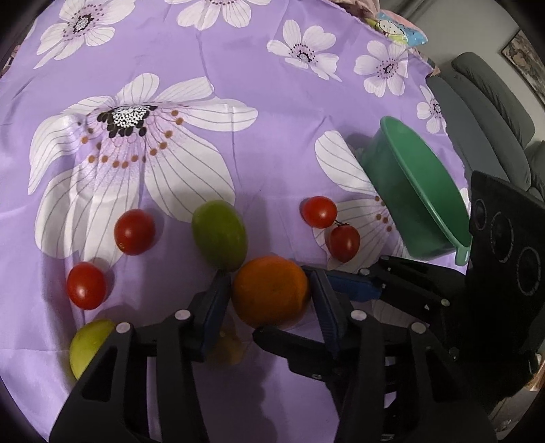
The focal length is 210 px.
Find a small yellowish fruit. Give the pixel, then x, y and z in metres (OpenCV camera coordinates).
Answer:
(228, 348), at (-0.025, 0.069, 0.098)

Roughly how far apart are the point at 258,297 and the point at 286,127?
169 mm

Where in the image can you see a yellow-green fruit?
(89, 344)

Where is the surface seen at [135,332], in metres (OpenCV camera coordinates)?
(-0.057, 0.045, 0.063)

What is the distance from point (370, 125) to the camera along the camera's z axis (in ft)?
1.21

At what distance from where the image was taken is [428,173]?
0.28 m

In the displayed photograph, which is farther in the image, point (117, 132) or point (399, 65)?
point (399, 65)

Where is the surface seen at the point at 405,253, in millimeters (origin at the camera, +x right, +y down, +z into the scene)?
(126, 29, 169)

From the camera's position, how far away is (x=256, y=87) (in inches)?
9.86

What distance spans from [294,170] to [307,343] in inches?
6.08

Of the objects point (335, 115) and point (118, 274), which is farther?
point (335, 115)

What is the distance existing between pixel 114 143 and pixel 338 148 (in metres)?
0.21

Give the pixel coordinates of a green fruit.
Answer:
(220, 235)

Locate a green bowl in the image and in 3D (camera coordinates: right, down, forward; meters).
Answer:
(419, 191), at (0.129, -0.028, 0.150)

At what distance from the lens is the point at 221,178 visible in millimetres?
168

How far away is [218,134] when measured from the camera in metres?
0.17

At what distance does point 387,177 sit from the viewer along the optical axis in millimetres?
185

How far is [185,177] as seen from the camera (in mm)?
154

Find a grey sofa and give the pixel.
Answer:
(491, 95)

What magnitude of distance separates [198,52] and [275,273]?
366 mm

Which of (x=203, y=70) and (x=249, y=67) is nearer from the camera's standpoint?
(x=203, y=70)

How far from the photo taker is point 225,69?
0.833 feet
